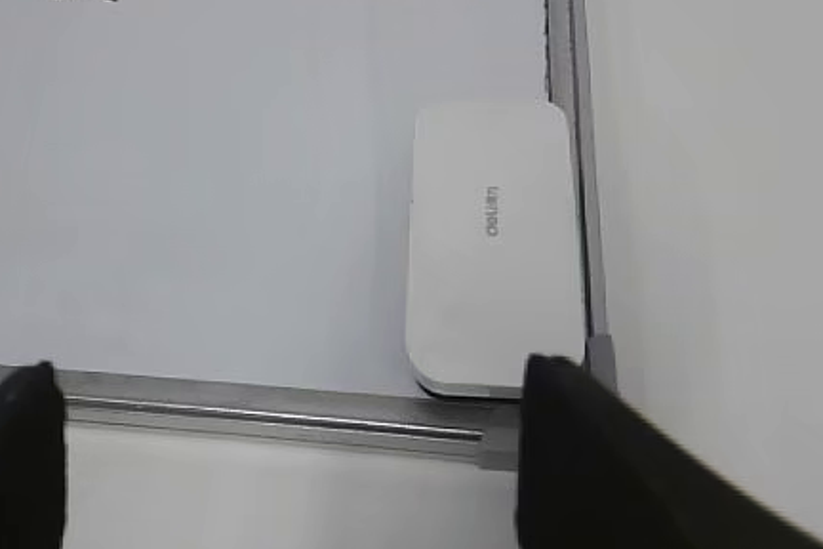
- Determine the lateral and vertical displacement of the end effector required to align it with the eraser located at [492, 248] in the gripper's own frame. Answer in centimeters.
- right by 8.0 cm, down by 7.8 cm
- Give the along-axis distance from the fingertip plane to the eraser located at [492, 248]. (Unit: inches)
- 8.3 in
